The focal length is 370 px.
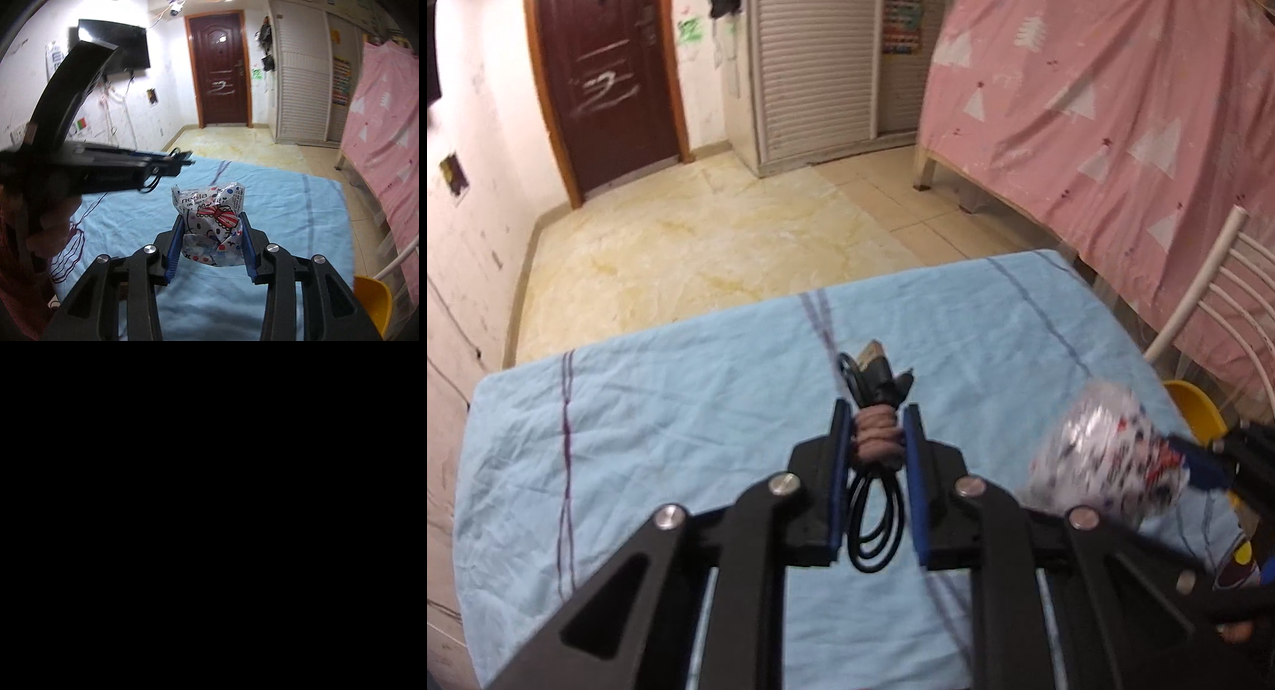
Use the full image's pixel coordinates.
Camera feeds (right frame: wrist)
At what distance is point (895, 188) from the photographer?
1.839m

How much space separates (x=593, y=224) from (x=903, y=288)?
2.173 metres

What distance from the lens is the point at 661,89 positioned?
5.468 ft

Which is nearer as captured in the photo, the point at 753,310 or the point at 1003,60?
the point at 753,310

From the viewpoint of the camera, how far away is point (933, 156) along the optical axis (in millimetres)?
1617

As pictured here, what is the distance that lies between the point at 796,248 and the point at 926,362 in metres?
1.363

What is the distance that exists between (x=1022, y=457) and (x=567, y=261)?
2.106 metres

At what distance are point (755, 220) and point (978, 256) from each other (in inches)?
40.51

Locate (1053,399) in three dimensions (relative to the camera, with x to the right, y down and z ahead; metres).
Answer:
(0.136, 0.038, 0.224)

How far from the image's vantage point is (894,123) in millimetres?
2116

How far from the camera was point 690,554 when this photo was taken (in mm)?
65

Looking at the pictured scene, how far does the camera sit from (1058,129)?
3.455ft

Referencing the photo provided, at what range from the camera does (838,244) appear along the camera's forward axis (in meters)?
1.523

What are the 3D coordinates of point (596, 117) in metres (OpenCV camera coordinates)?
(-1.582, -1.334, 1.546)

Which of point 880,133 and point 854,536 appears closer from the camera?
point 854,536

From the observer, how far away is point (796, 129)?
5.901 feet

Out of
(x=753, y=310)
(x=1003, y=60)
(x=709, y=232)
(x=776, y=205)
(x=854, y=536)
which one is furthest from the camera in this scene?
(x=776, y=205)
